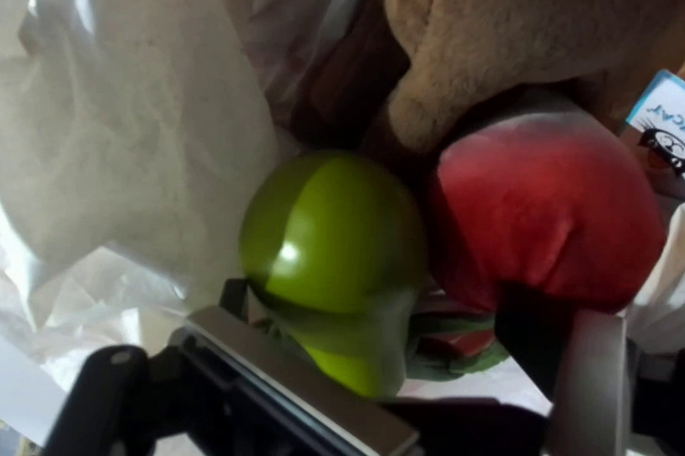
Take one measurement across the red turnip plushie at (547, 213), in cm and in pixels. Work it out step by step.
Physical size ≈ 5.3 cm
Edges: (547, 114), (547, 296)
Size in the image = 296 − 114 = 182 px
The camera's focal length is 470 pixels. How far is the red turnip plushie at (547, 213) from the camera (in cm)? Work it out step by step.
Depth = focal length × physical size ÷ size in the image = 470 × 5.3 ÷ 182 = 13.7 cm
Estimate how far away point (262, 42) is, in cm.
17.6
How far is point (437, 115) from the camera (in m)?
0.141
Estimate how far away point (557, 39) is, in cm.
11.9
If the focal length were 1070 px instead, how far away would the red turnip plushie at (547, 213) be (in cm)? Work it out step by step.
Depth = focal length × physical size ÷ size in the image = 1070 × 5.3 ÷ 182 = 31.2 cm
